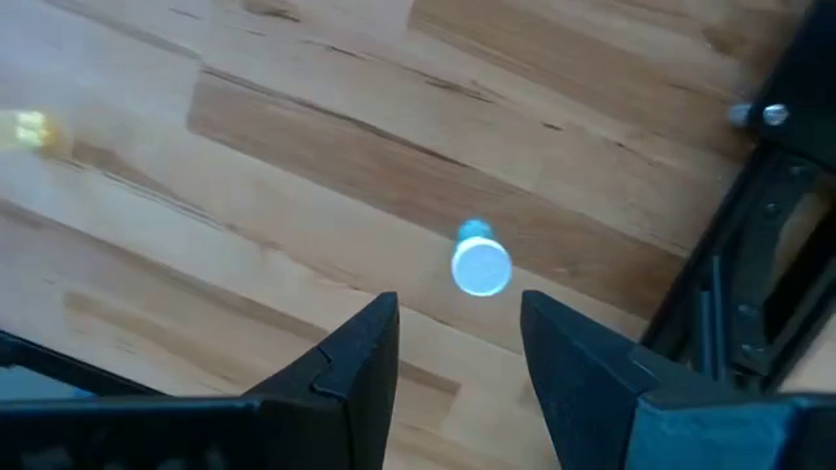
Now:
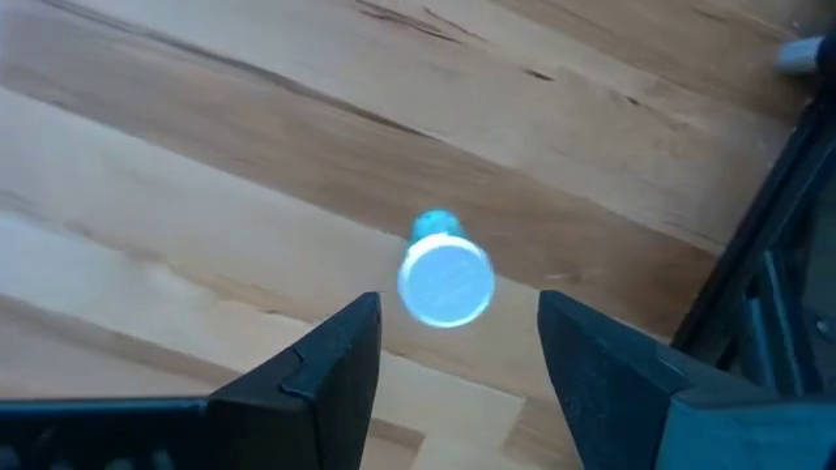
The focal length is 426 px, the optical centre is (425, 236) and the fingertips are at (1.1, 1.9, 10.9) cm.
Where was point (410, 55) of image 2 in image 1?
[461, 112]
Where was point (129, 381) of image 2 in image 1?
[249, 334]
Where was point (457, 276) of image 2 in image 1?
[488, 262]
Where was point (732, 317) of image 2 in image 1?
[689, 306]
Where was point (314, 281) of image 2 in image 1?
[386, 267]
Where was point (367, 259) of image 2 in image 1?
[423, 252]
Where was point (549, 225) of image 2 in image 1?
[556, 232]
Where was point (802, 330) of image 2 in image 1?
[730, 314]
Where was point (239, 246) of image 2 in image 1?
[336, 241]
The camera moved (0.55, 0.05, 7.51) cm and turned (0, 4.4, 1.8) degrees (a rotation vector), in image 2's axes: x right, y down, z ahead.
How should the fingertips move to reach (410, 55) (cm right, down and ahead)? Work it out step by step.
In image 1: (461, 112)
Lens distortion: small
With the camera's turn undone = (461, 112) rotated by (0, -4.4, -1.8) degrees = (424, 112)
Parallax in y = 112 - 55 = 57 px
Pixels from centre = 112 - 236 = -124 px
Depth = (focal length · move down - pixels from centre · move ahead) / parallax = (426 · 0.05 - (-124) · 7.51) / 57 = (21.3 - (-931.24)) / 57 = 952.54 / 57 = 16.7 cm
Right of the camera = (x - centre x) · depth / focal length = (410 - 425) · 16.7 / 426 = -0.6 cm
Down from the camera = (y - centre y) · depth / focal length = (55 - 236) · 16.7 / 426 = -7.1 cm
Offset = (right, down, depth) - fingertips = (-0.6, -7.1, 16.7) - (1.1, 1.9, 10.9) = (-1.7, -9.0, 5.8) cm
Between the fingers? no
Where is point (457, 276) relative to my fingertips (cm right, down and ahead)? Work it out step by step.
In image 1: (488, 262)
Lens distortion: small, but the parallax is too slight for a reliable depth
Estimated depth ≈ 12.3 cm
Right of the camera = (x - centre x) · depth / focal length = (457 - 425) · 12.3 / 426 = 0.9 cm
Down from the camera = (y - centre y) · depth / focal length = (276 - 236) · 12.3 / 426 = 1.2 cm
Offset = (right, down, depth) - fingertips = (0.9, 1.2, 12.3) - (1.1, 1.9, 10.9) = (-0.2, -0.7, 1.4) cm
Between the fingers? no
